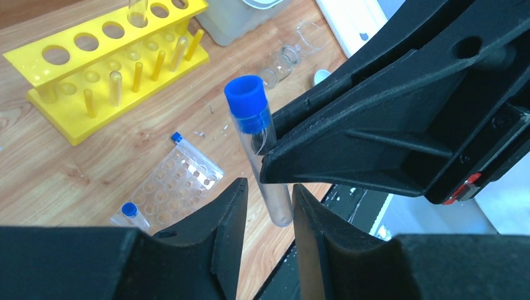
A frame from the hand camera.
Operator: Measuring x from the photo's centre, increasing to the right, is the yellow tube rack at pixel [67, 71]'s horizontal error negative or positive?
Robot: Negative
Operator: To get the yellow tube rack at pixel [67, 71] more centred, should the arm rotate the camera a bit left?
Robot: Yes
